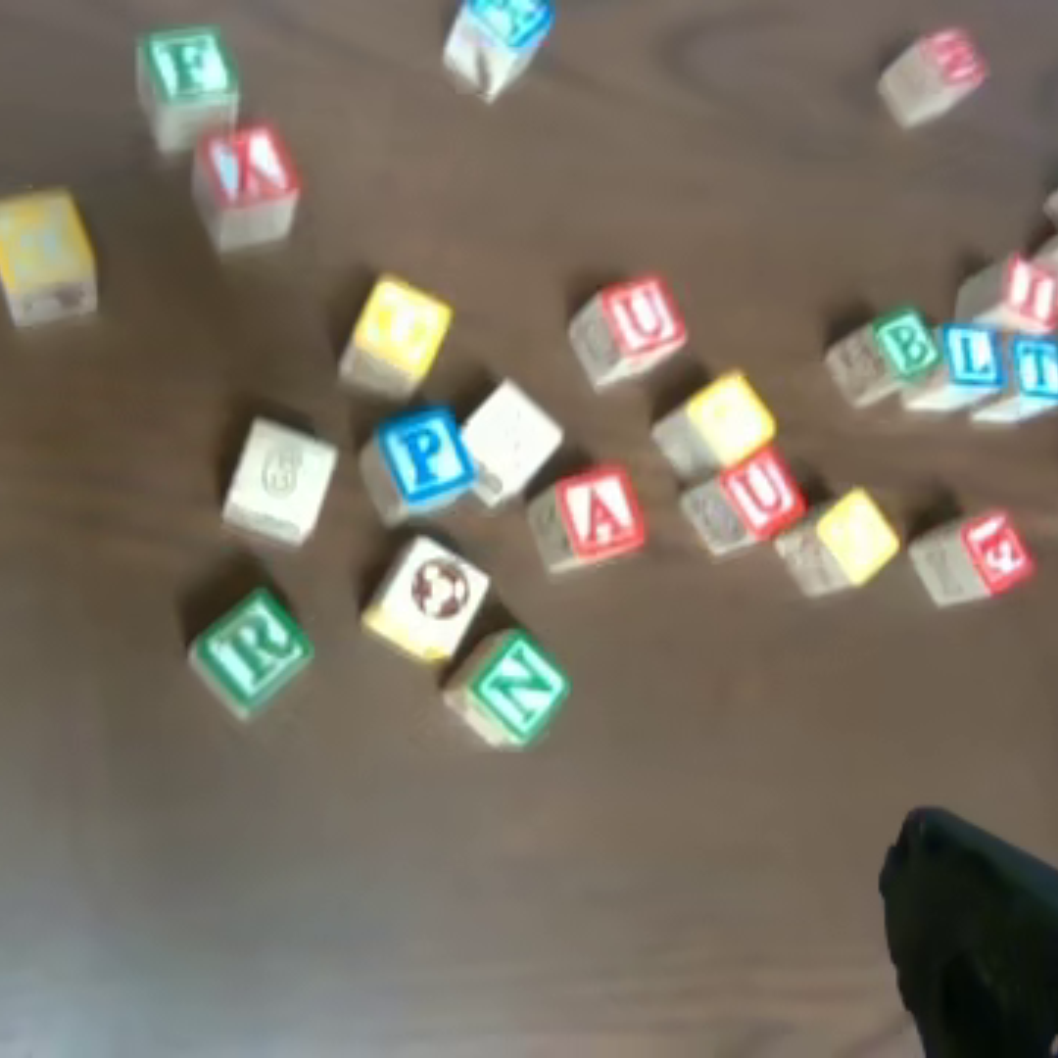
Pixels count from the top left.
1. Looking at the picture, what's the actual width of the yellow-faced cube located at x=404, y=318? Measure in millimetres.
29 mm
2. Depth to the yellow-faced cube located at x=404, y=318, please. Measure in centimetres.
34.5 cm
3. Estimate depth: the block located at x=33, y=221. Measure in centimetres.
31.5 cm
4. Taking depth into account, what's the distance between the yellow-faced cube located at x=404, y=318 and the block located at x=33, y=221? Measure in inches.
5.1 in
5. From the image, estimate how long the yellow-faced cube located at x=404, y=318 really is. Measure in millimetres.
41 mm
